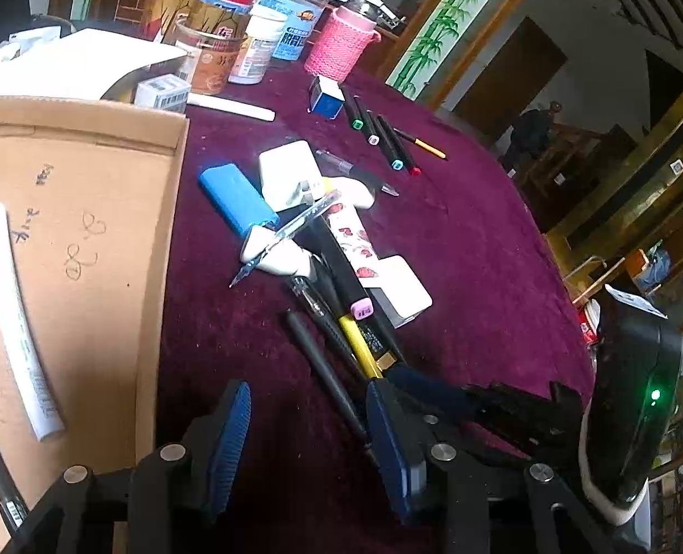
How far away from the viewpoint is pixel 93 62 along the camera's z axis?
0.200 metres

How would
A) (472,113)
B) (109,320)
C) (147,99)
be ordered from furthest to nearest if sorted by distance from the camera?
1. (472,113)
2. (147,99)
3. (109,320)

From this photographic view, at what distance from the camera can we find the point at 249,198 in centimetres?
24.0

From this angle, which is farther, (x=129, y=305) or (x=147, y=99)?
(x=147, y=99)

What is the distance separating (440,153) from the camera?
55.9 centimetres

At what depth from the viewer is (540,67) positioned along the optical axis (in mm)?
3445

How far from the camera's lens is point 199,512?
0.186 ft

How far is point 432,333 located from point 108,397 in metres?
0.243

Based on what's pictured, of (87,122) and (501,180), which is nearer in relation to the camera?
(87,122)

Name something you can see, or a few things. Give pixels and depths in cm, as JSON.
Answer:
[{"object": "maroon tablecloth", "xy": [462, 235], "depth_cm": 41.9}]

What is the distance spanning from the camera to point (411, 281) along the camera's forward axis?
0.267 metres

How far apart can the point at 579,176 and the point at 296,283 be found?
3577mm

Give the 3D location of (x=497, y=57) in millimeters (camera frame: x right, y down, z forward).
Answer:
(2122, -2915, 3487)

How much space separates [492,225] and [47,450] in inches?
22.62

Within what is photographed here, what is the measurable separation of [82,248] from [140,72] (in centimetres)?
19.0

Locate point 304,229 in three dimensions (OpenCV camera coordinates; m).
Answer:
(-0.026, -0.033, 0.238)

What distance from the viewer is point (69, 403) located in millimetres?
110

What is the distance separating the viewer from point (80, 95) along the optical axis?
177 mm
